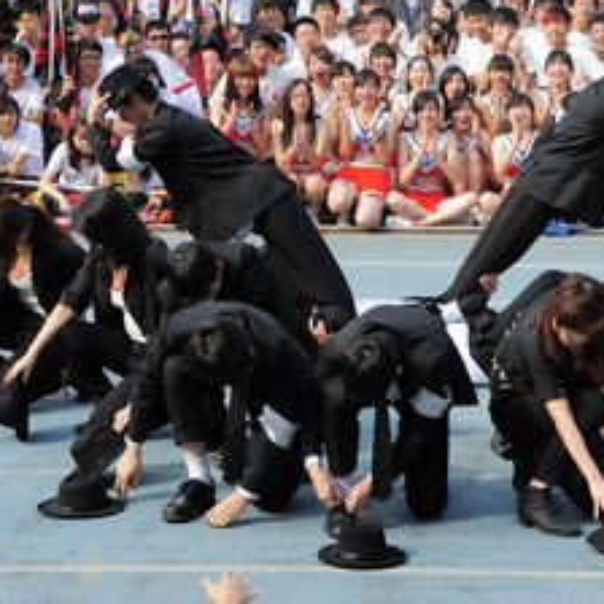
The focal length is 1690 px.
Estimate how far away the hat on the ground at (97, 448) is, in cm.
593.0
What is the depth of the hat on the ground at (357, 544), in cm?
531.8
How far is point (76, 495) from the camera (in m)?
5.75
